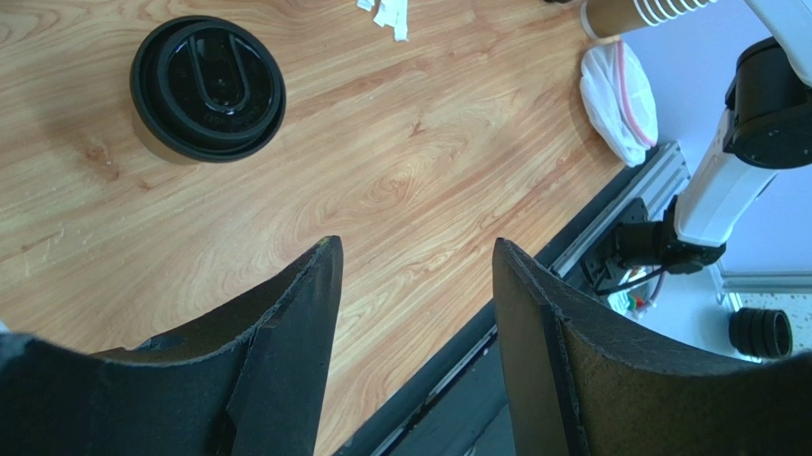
Prompt: How far left or right of the fingertips is the black lid near x=205, y=75 (cm)? Reply in plain English.
Response: Looks like 12.4 centimetres left.

Prompt: What distance along the pointing axis separates the jaws from the black lid near x=205, y=75 (cm)? Reply in plain English.
Response: That'd be 14.9 centimetres.

